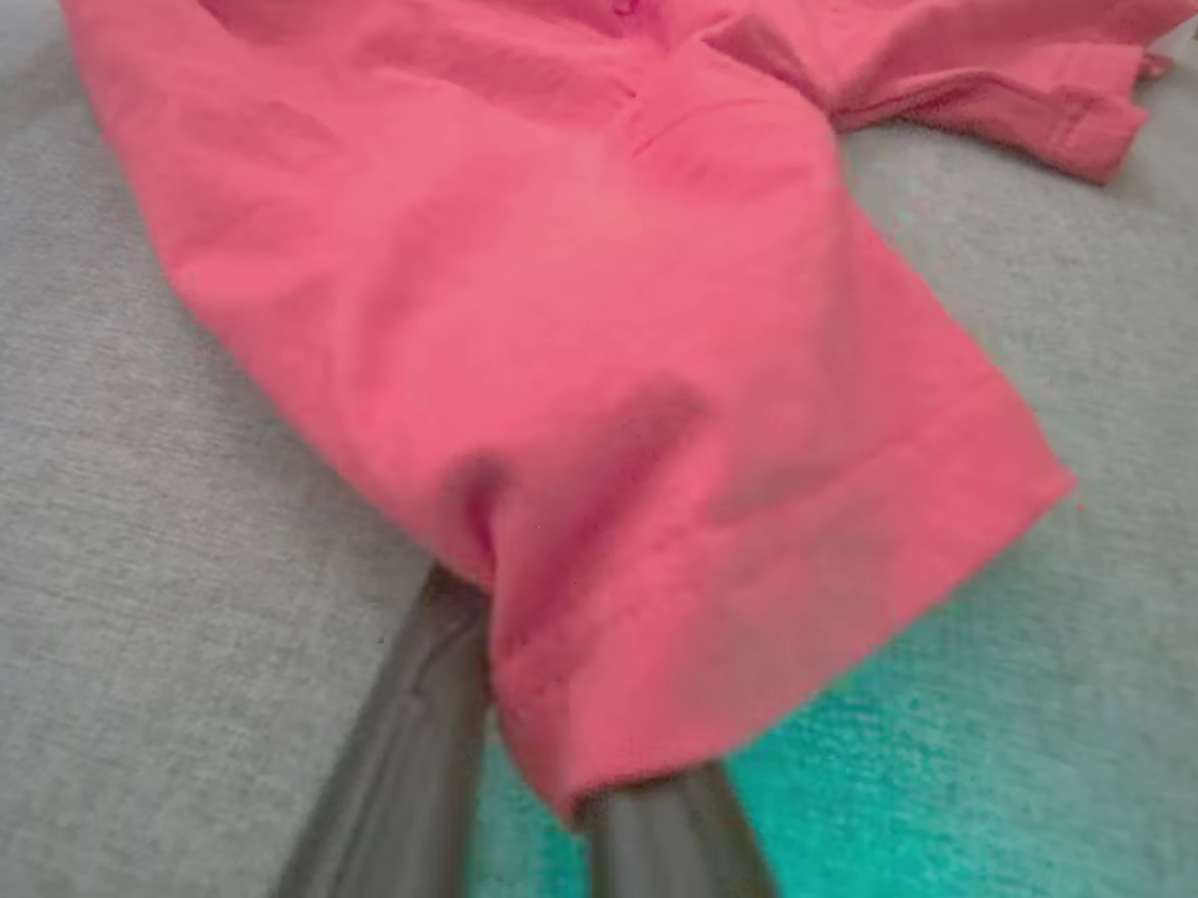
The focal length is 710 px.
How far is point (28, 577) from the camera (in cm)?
10.4
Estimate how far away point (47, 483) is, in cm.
11.2
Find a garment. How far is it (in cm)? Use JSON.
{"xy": [473, 75], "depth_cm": 16.6}
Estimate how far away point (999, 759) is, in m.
0.091
